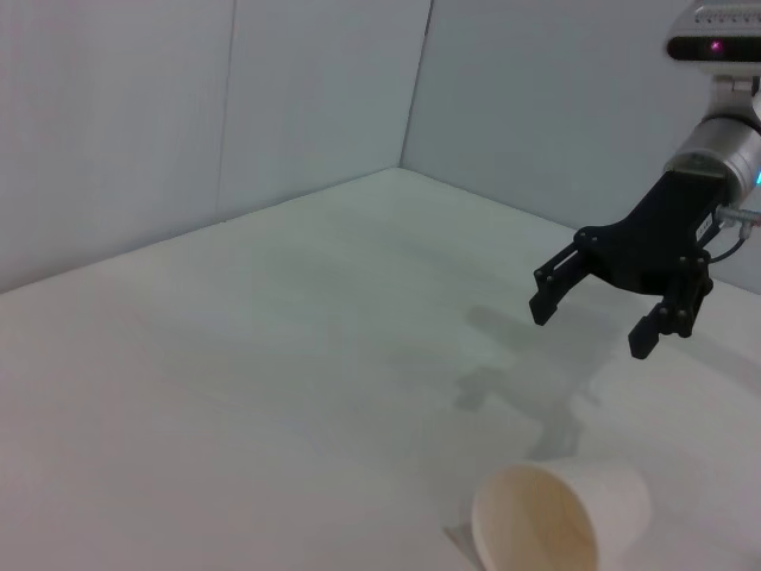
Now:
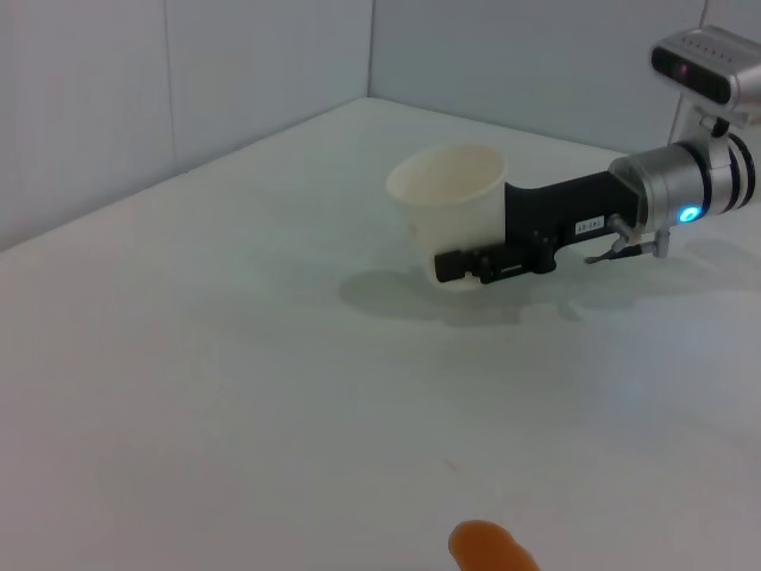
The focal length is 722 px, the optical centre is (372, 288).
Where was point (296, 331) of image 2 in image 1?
[313, 386]
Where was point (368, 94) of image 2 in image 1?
[399, 165]
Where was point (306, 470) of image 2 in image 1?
[312, 521]
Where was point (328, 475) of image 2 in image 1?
[332, 529]
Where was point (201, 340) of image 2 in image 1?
[224, 384]
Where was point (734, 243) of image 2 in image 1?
[734, 351]
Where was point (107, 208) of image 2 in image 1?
[147, 247]
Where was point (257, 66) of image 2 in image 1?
[301, 129]
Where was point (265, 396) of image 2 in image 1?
[280, 445]
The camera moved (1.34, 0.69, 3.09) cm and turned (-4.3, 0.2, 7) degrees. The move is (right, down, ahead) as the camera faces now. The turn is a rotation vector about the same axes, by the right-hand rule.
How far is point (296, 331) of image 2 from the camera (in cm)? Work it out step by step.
Same point in image 1: (313, 386)
Lens distortion: small
With the camera's turn undone = (313, 386) rotated by (4.3, -0.2, -7) degrees = (320, 338)
Parallax in x = 320 − 296 = 24 px
Pixels from centre = 320 − 372 = -52 px
Depth = (focal length × move right − pixels from centre × move ahead) ÷ parallax = (722 × 1.34 − (-52) × 3.09) ÷ 24 = (967.48 − (-160.68)) ÷ 24 = 1128.16 ÷ 24 = 47.0 cm
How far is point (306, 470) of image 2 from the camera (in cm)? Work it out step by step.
Same point in image 1: (312, 521)
Lens distortion: small
With the camera's turn undone = (312, 521) rotated by (4.3, -0.2, -7) degrees = (336, 468)
Parallax in x = 336 − 306 = 30 px
Pixels from centre = 336 − 372 = -36 px
Depth = (focal length × move right − pixels from centre × move ahead) ÷ parallax = (722 × 1.34 − (-36) × 3.09) ÷ 30 = (967.48 − (-111.24)) ÷ 30 = 1078.72 ÷ 30 = 36.0 cm
